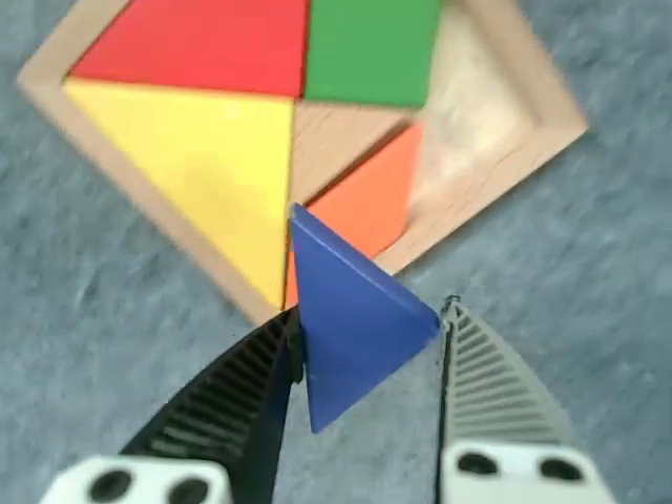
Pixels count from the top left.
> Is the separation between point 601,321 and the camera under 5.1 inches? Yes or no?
No.
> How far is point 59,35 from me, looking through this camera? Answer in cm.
It's about 13.5 centimeters away.
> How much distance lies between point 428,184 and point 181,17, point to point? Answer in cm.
approx 8.6 centimeters
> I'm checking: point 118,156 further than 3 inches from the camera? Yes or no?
Yes.
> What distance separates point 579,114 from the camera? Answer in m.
It's about 0.136 meters away.
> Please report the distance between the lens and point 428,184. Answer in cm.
15.1 centimeters.
